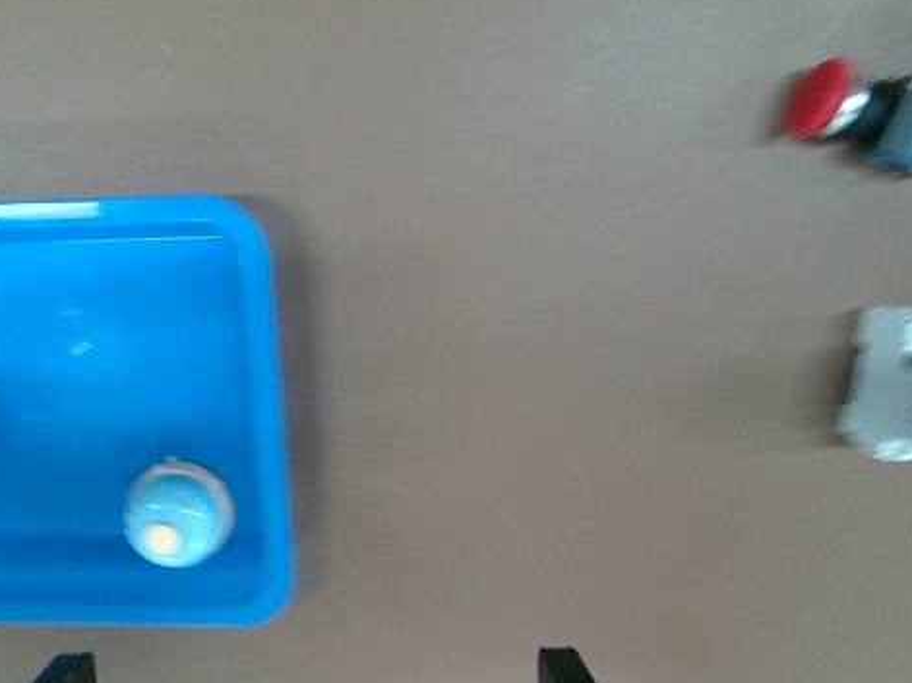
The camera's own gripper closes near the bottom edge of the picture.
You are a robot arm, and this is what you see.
1. In this image, how far are the gripper's fingertips from the blue tray at pixel [88, 341] (centimetres)? No need to be exact. Tell me briefly.
34 cm.
